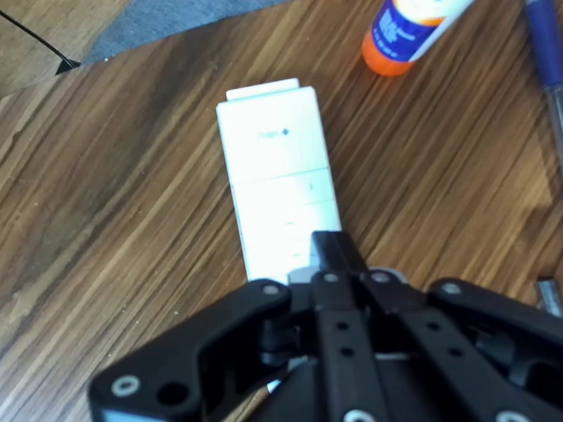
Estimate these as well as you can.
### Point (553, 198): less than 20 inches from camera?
Yes

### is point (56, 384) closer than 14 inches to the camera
Yes

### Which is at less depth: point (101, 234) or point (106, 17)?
Point (101, 234)

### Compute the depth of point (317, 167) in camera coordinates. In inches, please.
~7.6 inches

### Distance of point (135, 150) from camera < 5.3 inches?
No

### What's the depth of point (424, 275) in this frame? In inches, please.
~8.1 inches

